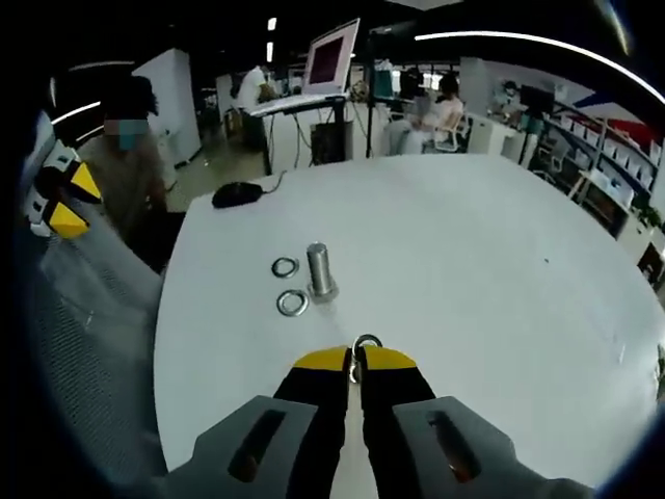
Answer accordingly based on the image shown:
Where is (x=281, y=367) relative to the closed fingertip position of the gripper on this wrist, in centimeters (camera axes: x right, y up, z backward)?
(-7.2, -5.5, -4.2)

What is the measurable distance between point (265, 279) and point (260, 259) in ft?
0.127

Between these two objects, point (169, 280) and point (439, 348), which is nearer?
point (439, 348)

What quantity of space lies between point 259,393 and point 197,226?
328 mm

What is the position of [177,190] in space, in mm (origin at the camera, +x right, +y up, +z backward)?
(-2269, 741, -2173)

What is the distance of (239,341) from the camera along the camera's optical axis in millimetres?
186

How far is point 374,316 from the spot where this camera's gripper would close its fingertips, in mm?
88

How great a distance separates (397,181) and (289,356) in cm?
40.4

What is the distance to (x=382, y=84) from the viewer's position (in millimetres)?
1276

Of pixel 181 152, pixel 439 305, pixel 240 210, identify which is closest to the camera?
pixel 439 305

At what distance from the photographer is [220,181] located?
7.141 ft

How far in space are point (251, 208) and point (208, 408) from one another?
338 millimetres

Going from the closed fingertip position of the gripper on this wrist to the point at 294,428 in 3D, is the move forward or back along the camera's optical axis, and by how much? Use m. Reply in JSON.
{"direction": "back", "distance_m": 0.084}

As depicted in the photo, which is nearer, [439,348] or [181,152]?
[439,348]

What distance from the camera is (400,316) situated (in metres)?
0.212

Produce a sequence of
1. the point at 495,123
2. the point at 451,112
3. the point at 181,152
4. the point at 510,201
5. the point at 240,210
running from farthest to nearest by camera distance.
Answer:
the point at 181,152 > the point at 495,123 > the point at 451,112 > the point at 510,201 > the point at 240,210

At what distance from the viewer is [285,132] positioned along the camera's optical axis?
5.293 ft

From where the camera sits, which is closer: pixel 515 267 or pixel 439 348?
pixel 439 348

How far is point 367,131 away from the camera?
1649mm

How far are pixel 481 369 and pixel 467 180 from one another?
0.474m

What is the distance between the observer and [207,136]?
11.896 ft

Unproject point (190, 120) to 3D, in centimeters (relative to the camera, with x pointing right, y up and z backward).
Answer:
(-291.5, 234.6, -273.7)

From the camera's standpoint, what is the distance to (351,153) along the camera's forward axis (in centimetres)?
195.1

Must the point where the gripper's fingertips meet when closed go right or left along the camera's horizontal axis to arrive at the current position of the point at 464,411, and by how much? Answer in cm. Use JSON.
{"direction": "right", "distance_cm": 2.6}

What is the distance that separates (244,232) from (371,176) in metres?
0.299

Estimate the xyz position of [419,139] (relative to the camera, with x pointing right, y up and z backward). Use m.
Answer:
(0.652, 0.974, -1.748)

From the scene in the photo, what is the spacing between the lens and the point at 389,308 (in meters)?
0.220
